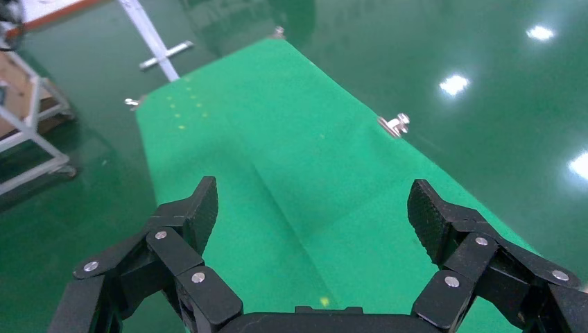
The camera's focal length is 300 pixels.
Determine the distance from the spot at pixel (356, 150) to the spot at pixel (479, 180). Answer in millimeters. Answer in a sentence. The 3D distance between the spot at pixel (356, 150) and the spot at pixel (479, 180) comes to 264 mm.
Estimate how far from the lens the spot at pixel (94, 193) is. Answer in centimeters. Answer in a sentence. The estimated depth of the spot at pixel (94, 193) from the camera is 183.2 cm.
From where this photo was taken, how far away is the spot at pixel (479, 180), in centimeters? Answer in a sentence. The spot at pixel (479, 180) is at a depth of 61.7 cm.
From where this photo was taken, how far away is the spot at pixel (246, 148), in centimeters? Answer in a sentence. The distance from the camera to the spot at pixel (246, 148) is 82.8 cm.
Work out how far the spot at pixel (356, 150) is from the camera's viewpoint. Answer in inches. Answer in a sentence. Measured from the camera, the spot at pixel (356, 150) is 28.5 in away.
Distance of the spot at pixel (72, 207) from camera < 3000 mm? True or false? true
